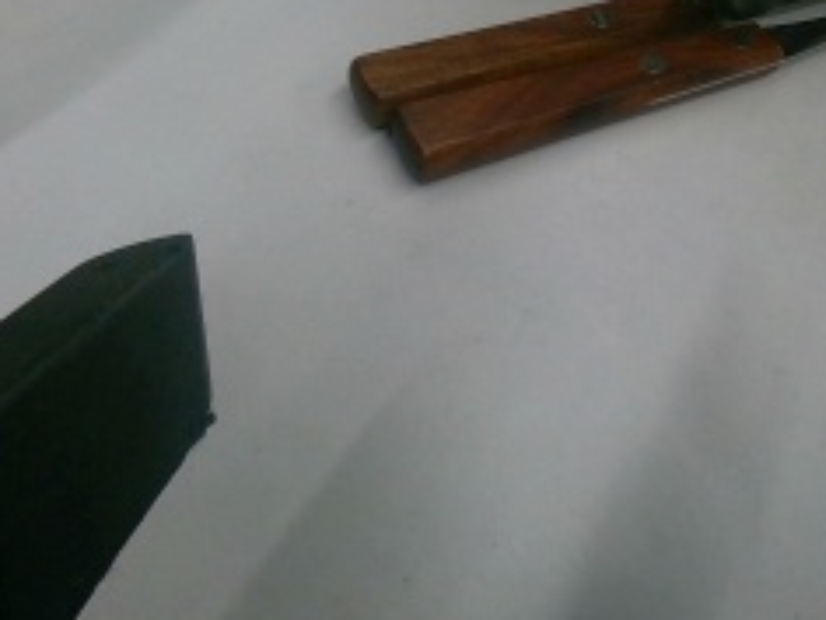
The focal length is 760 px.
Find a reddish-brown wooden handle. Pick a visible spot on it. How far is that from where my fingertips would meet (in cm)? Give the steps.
Where the fingertips would meet: pixel (566, 260), depth: about 11.4 cm
Reddish-brown wooden handle: pixel (467, 127), depth: about 15.7 cm
Ahead = object depth - fingertip depth = 15.7 - 11.4 = 4.3 cm
Right of the fingertips: about -1.7 cm
Down from the fingertips: about -2.4 cm
Distance = sqrt(ahead^2 + right^2 + down^2) = sqrt(4.3^2 + (-1.7)^2 + (-2.4)^2) = 5.2 cm
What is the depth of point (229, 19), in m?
0.184
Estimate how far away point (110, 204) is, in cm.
14.7
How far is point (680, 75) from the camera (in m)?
0.176
